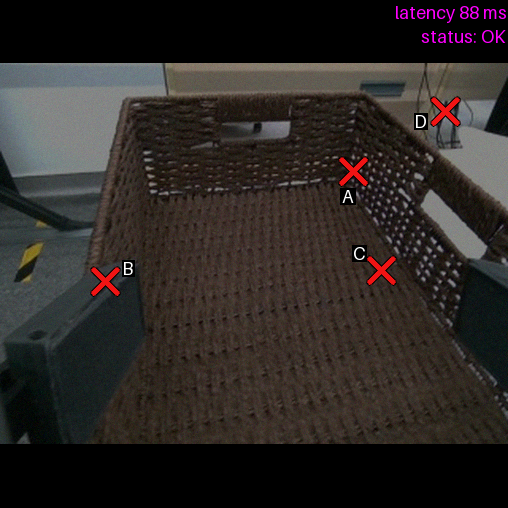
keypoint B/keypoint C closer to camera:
keypoint B
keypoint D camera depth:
1.711 metres
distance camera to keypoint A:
0.423 metres
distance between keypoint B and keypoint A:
0.389 metres
